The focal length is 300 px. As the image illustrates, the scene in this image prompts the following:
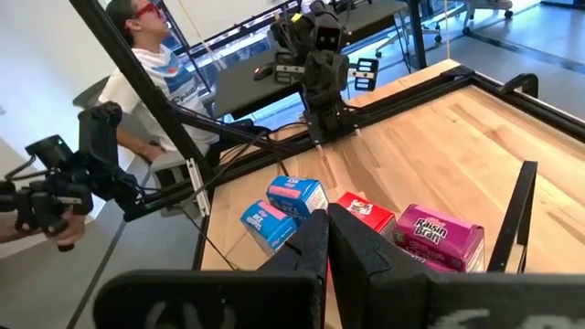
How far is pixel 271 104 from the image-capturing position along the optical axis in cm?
121.0

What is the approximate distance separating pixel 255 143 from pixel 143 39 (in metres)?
0.77

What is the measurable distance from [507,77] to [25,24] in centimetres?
397.5

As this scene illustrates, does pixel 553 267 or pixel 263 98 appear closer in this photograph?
pixel 553 267

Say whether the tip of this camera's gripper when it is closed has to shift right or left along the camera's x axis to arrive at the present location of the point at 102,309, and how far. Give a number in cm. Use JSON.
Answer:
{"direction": "left", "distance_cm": 3.5}

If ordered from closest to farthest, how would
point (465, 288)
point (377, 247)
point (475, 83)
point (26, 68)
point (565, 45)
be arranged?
point (465, 288)
point (377, 247)
point (475, 83)
point (565, 45)
point (26, 68)

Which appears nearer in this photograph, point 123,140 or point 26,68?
point 123,140

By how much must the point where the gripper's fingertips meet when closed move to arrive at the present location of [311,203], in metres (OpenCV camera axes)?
(0.007, 0.033, 0.283)

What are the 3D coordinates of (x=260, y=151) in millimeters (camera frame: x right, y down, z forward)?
(-108, -38, 839)

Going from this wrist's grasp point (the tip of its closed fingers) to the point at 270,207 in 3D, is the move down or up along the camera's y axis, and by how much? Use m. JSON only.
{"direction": "down", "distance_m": 0.039}

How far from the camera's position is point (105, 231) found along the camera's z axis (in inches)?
104.71

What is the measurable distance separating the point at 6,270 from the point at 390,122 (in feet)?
12.35

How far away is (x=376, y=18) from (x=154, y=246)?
6.933 feet

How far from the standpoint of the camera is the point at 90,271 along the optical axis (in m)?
2.26

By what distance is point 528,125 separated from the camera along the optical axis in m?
0.57

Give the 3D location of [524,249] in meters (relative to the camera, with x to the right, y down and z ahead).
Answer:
(0.275, 0.104, 0.357)

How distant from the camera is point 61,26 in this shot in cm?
255.7

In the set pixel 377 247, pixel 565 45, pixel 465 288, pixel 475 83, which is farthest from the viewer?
pixel 565 45

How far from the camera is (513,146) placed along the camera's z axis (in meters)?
0.54

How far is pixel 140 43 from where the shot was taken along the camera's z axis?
3.797 ft

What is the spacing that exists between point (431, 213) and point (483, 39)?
131.54 inches

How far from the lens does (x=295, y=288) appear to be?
0.04 meters

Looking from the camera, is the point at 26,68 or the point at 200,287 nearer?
the point at 200,287

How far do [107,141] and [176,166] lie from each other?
1.386 ft

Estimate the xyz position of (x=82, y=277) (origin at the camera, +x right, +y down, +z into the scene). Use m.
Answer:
(-1.650, 0.863, 2.241)

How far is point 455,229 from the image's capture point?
26.8 centimetres

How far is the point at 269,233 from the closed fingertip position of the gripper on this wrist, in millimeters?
262
